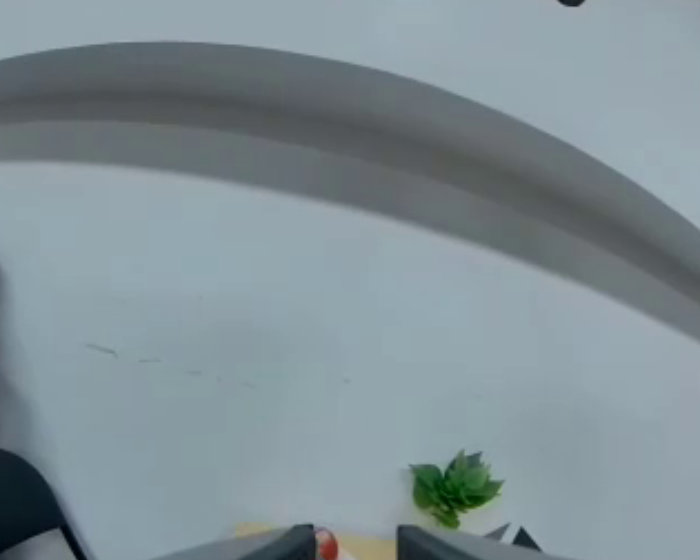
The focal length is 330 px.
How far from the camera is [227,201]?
60.2 centimetres

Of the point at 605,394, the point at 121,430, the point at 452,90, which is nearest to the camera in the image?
the point at 452,90

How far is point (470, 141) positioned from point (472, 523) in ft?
2.435

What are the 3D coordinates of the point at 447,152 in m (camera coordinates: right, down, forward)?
(0.182, -0.249, 0.633)

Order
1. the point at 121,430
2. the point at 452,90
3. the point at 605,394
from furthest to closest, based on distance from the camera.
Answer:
the point at 605,394
the point at 121,430
the point at 452,90

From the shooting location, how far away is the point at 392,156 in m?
0.631

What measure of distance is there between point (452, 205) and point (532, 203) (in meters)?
0.174

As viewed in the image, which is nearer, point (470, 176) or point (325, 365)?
point (325, 365)

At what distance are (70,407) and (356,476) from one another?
0.594 meters

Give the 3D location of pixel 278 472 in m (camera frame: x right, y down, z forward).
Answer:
(-0.134, 0.345, 0.536)

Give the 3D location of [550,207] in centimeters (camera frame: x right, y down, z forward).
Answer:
(40.4, -16.3, 63.9)

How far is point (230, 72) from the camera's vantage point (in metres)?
0.538

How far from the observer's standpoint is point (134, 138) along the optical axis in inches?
24.10

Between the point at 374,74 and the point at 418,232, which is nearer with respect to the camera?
the point at 374,74

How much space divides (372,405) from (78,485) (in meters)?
0.646

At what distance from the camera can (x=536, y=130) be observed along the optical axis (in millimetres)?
487

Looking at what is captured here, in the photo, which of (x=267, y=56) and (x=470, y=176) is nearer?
(x=267, y=56)

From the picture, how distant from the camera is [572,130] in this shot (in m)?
0.489

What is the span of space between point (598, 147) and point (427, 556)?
65.3 centimetres

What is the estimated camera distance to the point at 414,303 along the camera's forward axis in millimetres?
594

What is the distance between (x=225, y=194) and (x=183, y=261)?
0.141m

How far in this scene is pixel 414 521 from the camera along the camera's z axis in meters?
0.536

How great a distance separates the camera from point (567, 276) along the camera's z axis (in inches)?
24.47
